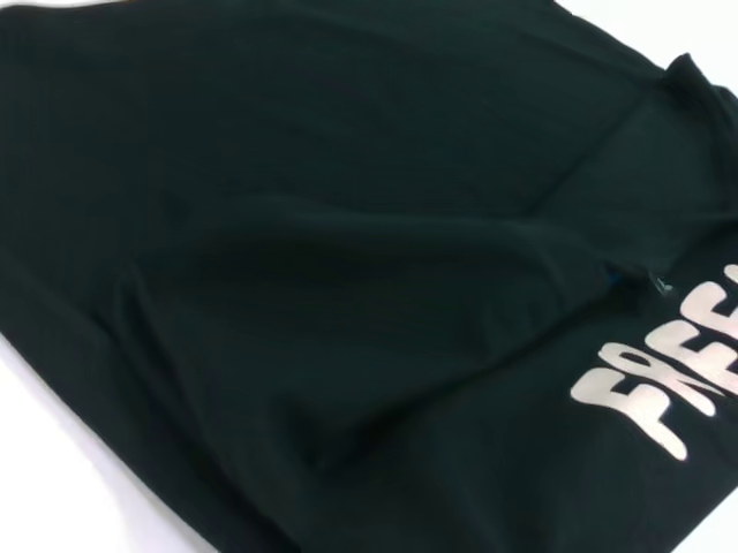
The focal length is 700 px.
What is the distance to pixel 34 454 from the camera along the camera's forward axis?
24.1 centimetres

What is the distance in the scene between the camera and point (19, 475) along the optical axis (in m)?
0.235

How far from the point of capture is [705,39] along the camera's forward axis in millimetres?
605

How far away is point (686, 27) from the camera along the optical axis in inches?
24.30

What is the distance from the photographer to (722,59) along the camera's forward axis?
1.912ft

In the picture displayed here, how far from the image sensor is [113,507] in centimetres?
23.4
